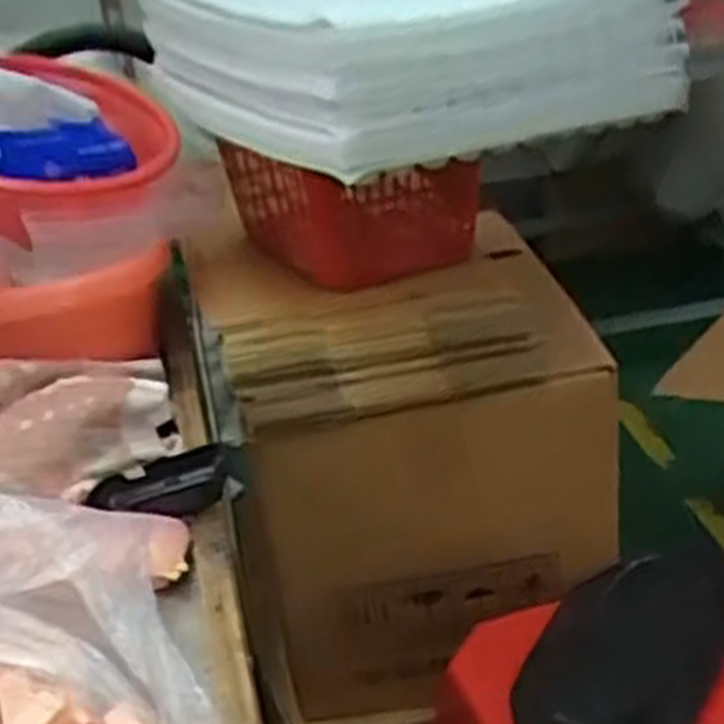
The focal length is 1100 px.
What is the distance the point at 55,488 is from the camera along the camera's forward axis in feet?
2.53

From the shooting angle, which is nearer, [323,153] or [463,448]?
[323,153]

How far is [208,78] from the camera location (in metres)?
0.84

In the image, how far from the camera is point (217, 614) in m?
0.66

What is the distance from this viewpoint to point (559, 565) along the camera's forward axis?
0.99 metres

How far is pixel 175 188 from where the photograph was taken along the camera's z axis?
942 millimetres

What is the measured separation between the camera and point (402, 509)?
0.93 m

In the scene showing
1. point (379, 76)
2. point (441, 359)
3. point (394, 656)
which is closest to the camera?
point (379, 76)

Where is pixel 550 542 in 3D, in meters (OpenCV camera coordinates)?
(0.171, 0.164, 0.985)

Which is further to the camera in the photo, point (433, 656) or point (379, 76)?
point (433, 656)

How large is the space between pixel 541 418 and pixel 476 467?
0.227 feet

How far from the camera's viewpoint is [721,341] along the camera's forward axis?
1598 millimetres

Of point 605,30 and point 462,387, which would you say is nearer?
point 605,30

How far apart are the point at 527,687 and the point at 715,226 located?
78.00 inches

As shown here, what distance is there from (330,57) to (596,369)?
359 millimetres

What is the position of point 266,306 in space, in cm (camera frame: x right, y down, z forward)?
(-7.7, -4.4, 91.0)

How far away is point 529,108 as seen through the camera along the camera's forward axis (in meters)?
0.80

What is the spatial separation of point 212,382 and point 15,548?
356mm

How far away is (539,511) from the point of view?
970 millimetres

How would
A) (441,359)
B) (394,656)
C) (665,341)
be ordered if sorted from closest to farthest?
(441,359) < (394,656) < (665,341)

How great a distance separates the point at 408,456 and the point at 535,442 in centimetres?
11.7

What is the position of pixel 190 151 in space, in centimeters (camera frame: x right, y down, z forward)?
(-13.6, -16.7, 91.0)

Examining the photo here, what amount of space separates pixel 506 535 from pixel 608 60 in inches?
16.04
